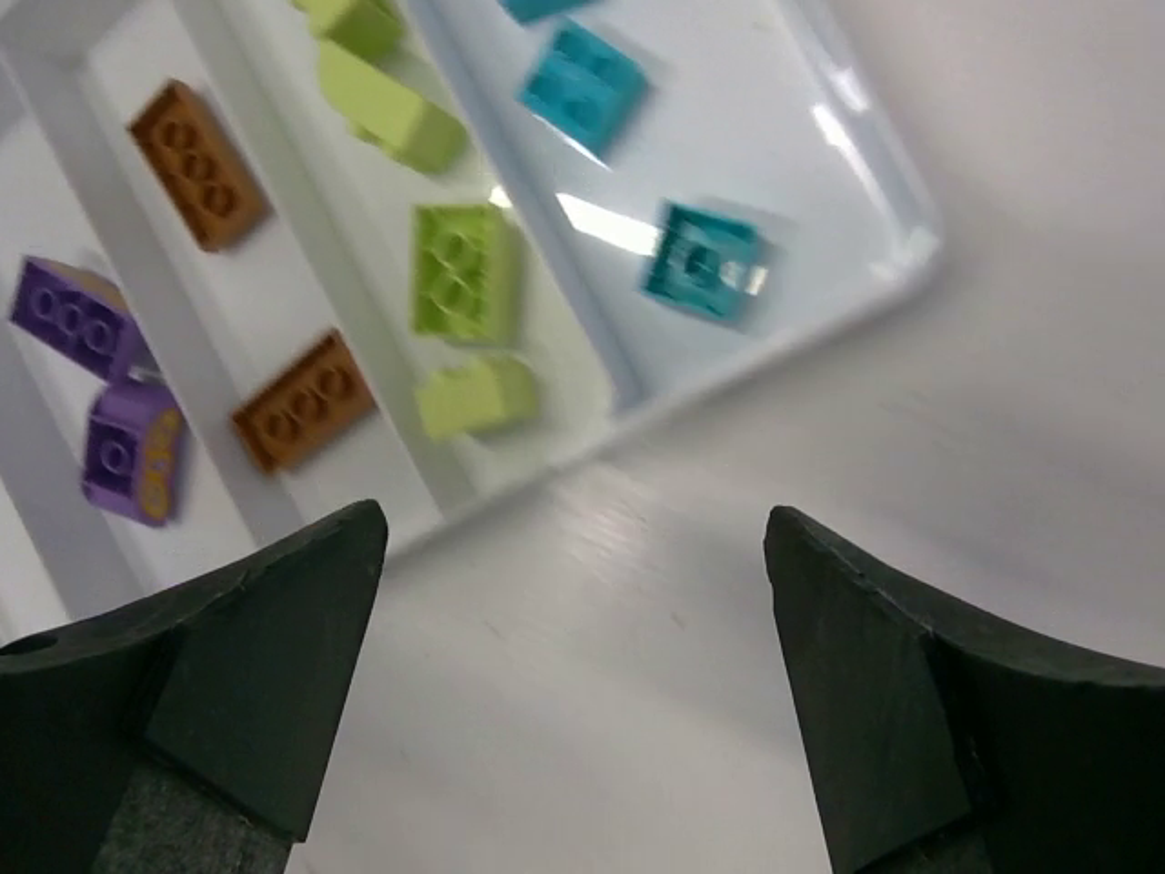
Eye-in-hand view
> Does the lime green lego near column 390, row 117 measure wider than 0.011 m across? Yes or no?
Yes.
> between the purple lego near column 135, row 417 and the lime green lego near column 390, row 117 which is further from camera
The purple lego.
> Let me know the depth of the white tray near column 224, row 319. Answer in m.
0.304 m.
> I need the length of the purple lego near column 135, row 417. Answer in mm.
58 mm.
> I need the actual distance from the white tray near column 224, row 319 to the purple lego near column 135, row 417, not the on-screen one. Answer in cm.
5.6 cm.
